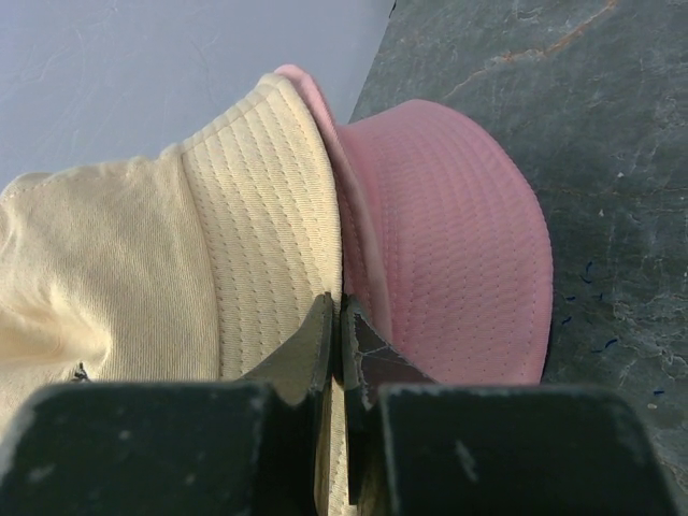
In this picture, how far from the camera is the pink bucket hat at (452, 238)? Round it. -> 16 cm
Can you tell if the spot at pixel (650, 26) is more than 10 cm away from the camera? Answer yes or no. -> Yes
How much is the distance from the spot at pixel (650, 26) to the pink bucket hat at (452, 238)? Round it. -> 21 cm
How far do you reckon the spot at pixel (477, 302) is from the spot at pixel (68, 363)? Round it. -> 15 cm
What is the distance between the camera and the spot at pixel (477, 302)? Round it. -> 16 cm
